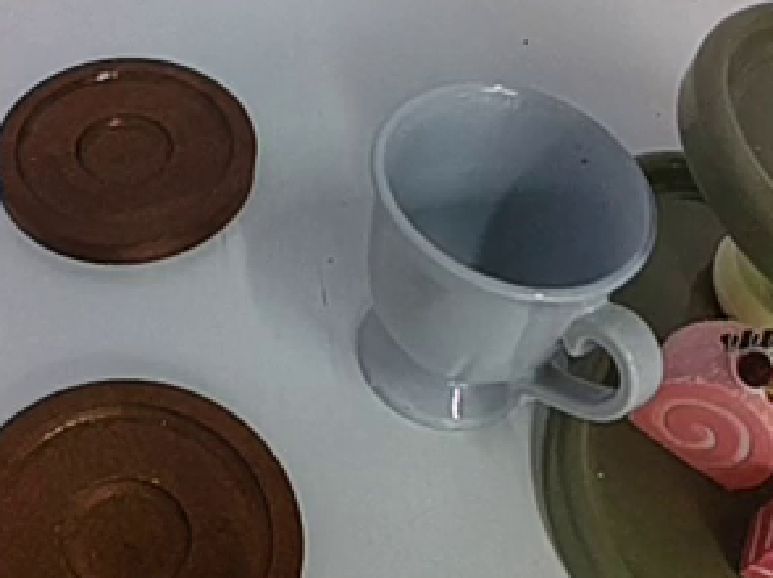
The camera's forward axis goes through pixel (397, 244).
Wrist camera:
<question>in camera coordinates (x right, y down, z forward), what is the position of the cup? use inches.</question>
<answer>(1.5, 0.1, 12.4)</answer>
